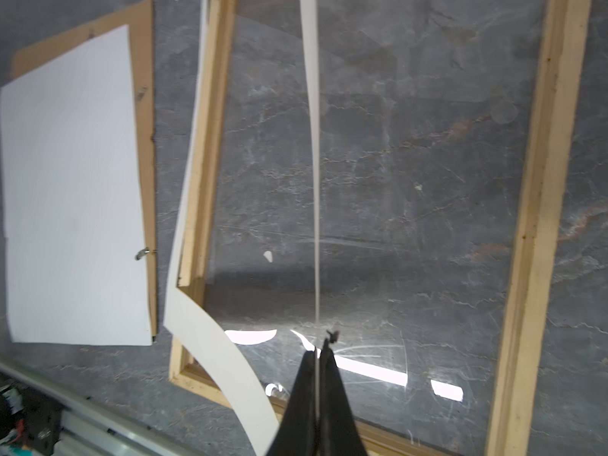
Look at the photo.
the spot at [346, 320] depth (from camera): 25.0 cm
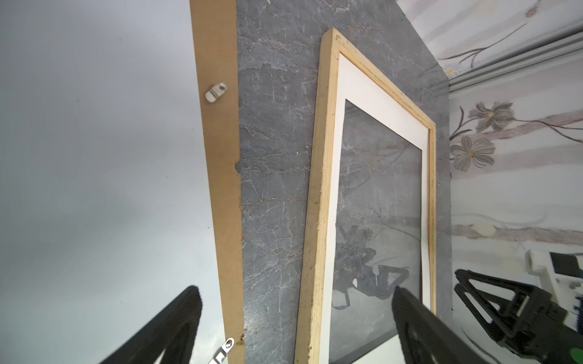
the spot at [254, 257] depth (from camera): 18.4 cm
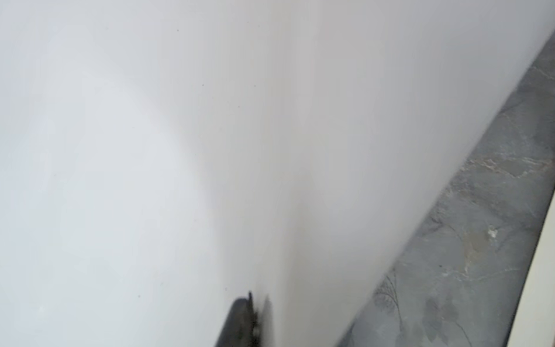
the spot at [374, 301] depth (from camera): 24.7 cm
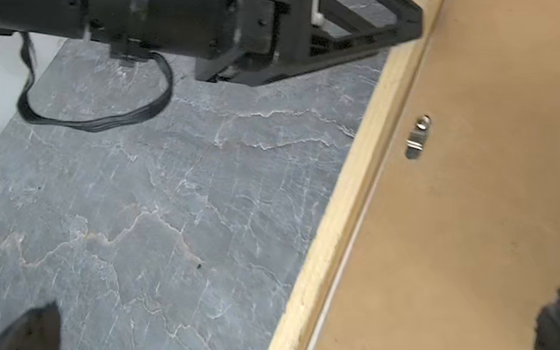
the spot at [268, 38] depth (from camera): 17.9 cm
